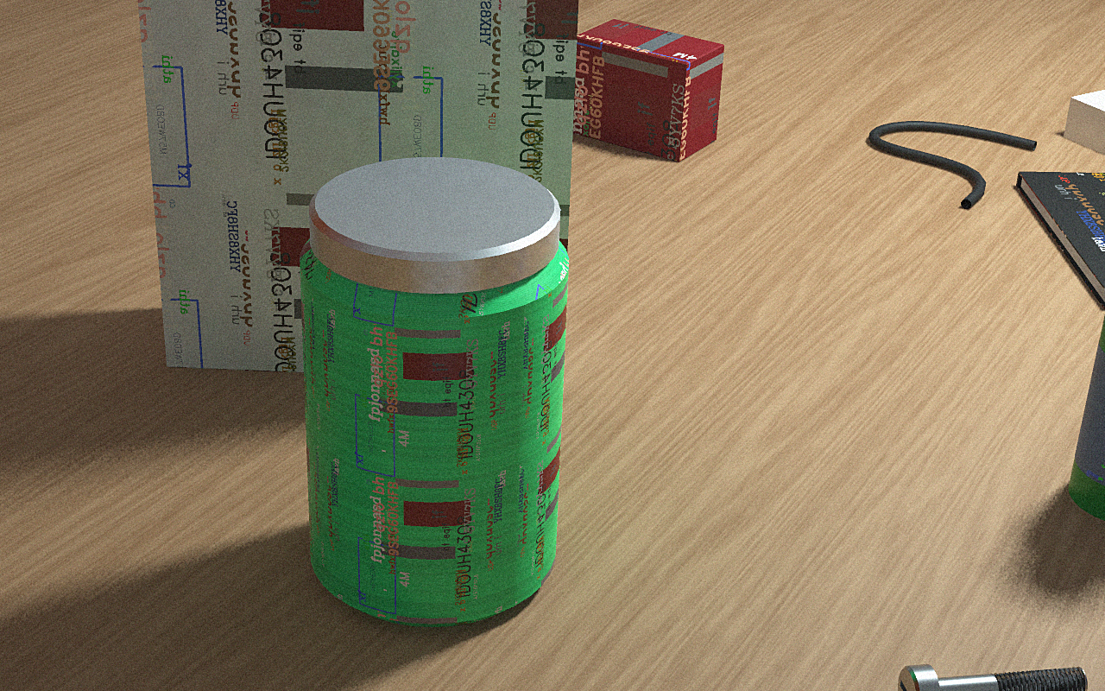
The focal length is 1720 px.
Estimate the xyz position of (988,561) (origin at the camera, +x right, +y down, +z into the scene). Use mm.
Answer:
(163, 81, 645)

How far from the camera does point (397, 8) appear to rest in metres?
0.67

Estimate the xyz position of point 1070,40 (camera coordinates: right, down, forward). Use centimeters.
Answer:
(36.6, -21.6, 121.5)

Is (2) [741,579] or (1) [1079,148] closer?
(2) [741,579]

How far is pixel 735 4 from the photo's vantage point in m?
1.26

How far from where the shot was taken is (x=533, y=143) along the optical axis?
0.70 metres

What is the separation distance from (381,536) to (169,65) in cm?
22.9

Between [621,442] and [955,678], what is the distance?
19.5 cm

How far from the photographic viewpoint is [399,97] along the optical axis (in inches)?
27.21

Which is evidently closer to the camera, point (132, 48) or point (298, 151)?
point (298, 151)

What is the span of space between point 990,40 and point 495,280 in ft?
2.53

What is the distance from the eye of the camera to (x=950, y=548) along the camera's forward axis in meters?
0.65

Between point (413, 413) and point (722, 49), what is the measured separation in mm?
499

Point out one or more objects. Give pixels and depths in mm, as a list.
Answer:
- box (647, 89): 977 mm

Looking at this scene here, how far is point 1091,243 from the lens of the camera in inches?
34.77

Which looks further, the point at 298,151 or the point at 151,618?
the point at 298,151

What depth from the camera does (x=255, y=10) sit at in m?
0.68

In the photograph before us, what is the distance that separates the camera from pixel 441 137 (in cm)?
69.9
